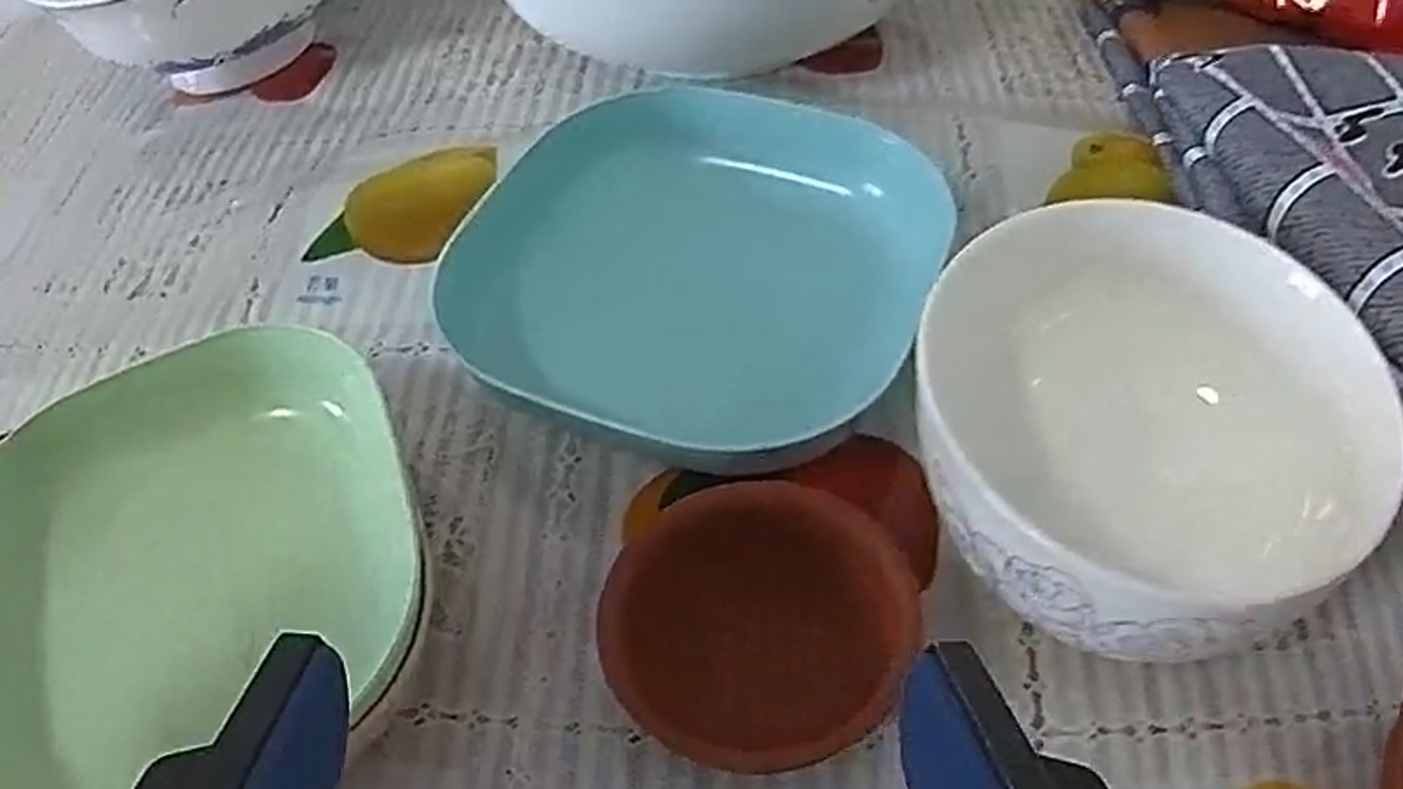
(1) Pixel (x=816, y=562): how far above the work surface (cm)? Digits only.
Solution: 2.3
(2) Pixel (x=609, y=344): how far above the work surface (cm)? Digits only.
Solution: 0.0
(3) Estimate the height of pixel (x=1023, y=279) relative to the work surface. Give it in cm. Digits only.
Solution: 4.9
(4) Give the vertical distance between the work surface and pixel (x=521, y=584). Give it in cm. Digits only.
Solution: 0.0
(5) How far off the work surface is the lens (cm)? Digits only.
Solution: 24.0
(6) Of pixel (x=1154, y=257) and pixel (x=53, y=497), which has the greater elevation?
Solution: pixel (x=1154, y=257)
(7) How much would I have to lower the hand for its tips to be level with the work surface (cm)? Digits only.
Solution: 12.0
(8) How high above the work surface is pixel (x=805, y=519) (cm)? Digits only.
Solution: 2.8
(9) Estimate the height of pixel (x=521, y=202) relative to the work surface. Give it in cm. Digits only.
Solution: 2.2
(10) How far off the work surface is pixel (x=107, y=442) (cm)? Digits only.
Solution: 1.9
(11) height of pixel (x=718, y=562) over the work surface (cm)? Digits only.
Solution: 2.1
